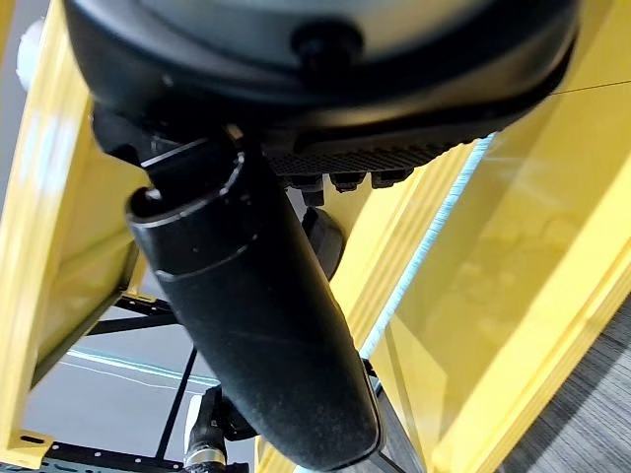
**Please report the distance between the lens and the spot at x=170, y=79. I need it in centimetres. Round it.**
5 centimetres

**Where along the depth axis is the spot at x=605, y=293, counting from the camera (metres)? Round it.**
0.44 metres

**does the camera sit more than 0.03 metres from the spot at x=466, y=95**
yes

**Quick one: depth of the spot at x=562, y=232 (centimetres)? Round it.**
53 centimetres

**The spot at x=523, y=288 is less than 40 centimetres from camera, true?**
no

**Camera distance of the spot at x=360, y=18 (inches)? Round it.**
2 inches

